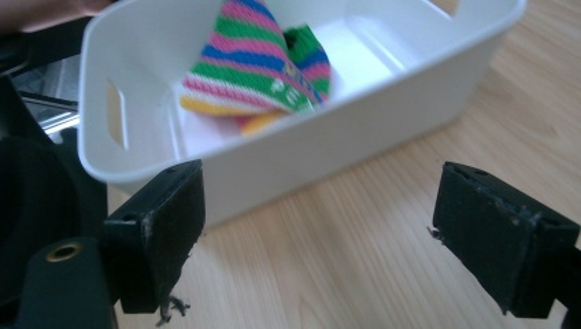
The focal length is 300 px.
Pixel (332, 229) further away than pixel (417, 50)? (yes/no)
no

Pixel (166, 161) — depth (m)? Leave out the unit.
0.263

Find the distance between pixel (417, 50) and pixel (332, 229). (Unit: m) Leave out the unit.
0.194

From this vantage point, how far off is pixel (30, 124) (m)? Leave out the unit.
0.492

If you stretched a string from pixel (296, 206) straight to pixel (221, 255), how long would it be (m)? Leave out the unit.
0.066

